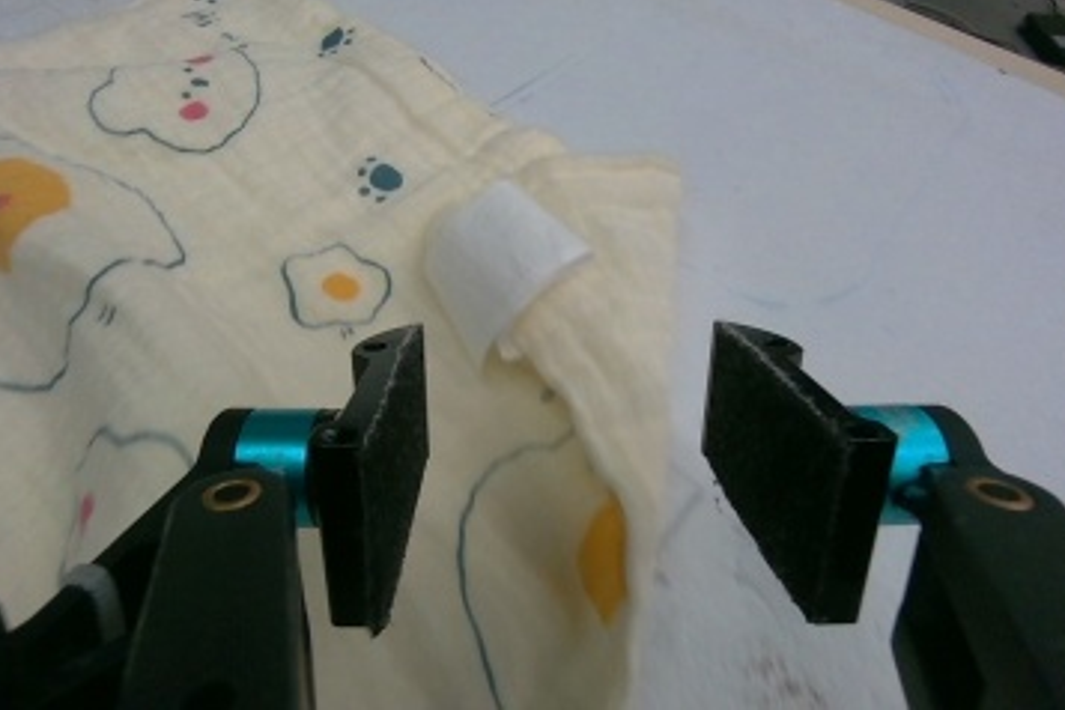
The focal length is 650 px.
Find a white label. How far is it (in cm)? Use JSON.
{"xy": [502, 269], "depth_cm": 16.6}
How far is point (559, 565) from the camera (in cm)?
13.7
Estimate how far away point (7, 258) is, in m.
0.167
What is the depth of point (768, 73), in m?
0.259
